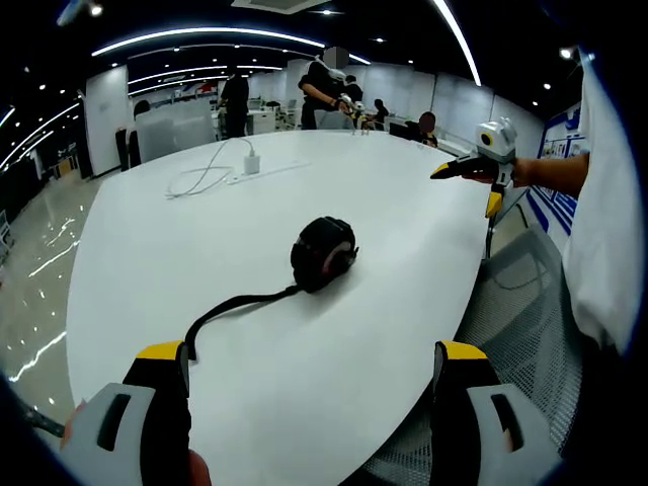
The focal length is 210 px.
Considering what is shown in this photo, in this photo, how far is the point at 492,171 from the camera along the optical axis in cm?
28.6

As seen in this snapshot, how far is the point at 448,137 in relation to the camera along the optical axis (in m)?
3.971

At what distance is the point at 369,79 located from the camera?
469.1 centimetres

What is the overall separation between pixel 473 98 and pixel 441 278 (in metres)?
5.663

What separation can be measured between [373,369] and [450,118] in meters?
5.703

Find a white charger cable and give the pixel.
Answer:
(218,172)

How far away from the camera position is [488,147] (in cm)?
26.4

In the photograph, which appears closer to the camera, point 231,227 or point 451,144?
point 231,227

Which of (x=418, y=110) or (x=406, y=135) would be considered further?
(x=418, y=110)

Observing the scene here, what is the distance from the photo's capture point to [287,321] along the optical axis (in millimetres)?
237

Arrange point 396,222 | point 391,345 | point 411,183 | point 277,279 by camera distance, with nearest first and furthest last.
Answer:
point 391,345 < point 277,279 < point 396,222 < point 411,183

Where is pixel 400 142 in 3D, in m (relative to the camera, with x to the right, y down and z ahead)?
(0.638, -0.805, 1.423)

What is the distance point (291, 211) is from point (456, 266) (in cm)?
34.6

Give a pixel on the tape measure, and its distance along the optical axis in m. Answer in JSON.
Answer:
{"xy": [324, 252], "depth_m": 0.235}

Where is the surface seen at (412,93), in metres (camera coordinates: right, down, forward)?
(2.465, -3.977, 4.100)

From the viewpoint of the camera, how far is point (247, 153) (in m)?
0.758

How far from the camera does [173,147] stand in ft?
2.712

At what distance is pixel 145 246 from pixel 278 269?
26.8 centimetres

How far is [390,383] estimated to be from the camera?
0.187 metres
